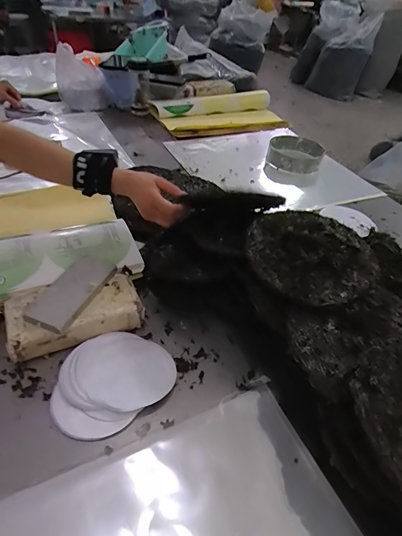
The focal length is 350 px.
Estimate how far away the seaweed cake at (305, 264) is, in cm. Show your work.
Edges: (254, 220), (371, 287)
Physical size ≈ 20.5 cm
Size in pixels = √((371 - 254)² + (287 - 220)²) = 135 px
Depth = focal length × physical size / size in pixels = 350 × 20.5 / 135 = 53.1 cm
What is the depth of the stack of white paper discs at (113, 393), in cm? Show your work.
Edges: (57, 427), (161, 346)
Physical size ≈ 19.6 cm
Size in pixels = √((161 - 57)² + (427 - 346)²) = 132 px
Depth = focal length × physical size / size in pixels = 350 × 19.6 / 132 = 52.0 cm
